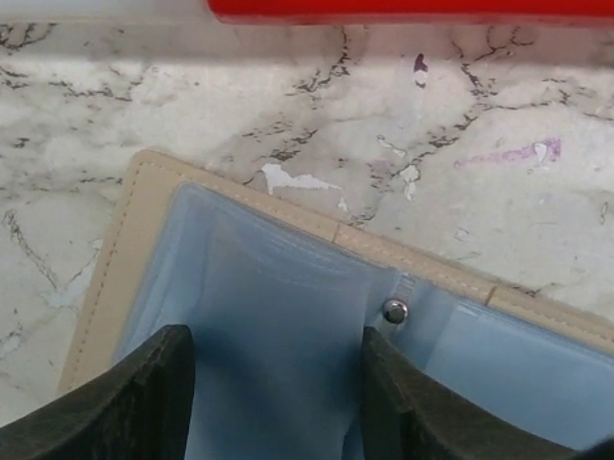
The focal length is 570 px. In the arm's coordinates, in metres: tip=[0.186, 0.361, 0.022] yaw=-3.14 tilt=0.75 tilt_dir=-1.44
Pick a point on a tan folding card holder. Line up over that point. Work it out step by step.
Tan folding card holder: pixel (230, 264)
Spot straight below the gripper: (277, 334)
Offset right in the image ≈ -0.012 m
Offset up in the image ≈ 0.019 m
Image right, in the arm's axes = (cos(yaw), sin(yaw)) = (cos(-3.14), sin(-3.14)) = (-1.000, -0.002)
Image up, in the arm's axes = (-sin(yaw), cos(yaw)) = (0.002, -1.000)
Move = offset right · image right + offset up · image up = -0.012 · (-1.000, -0.002) + 0.019 · (0.002, -1.000) = (0.012, -0.019) m
New position = tip + move = (0.186, 0.361) + (0.012, -0.019) = (0.198, 0.342) m
Length of the move = √(0.012² + (-0.019)²) = 0.022 m
Lined up to begin with (within 0.02 m)? 0.022 ≥ 0.02, so no
